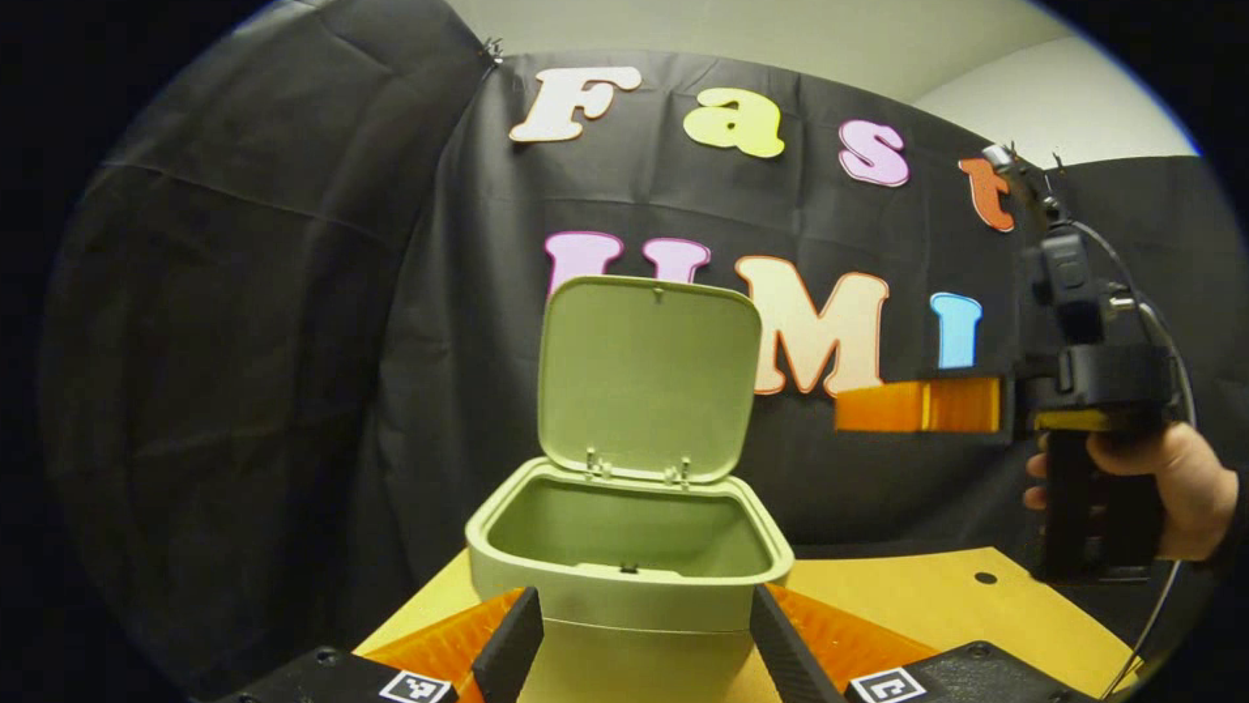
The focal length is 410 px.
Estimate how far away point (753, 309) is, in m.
0.328
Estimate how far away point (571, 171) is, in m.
0.703
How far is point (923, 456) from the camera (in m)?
0.730
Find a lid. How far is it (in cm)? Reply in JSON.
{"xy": [652, 340], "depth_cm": 33.4}
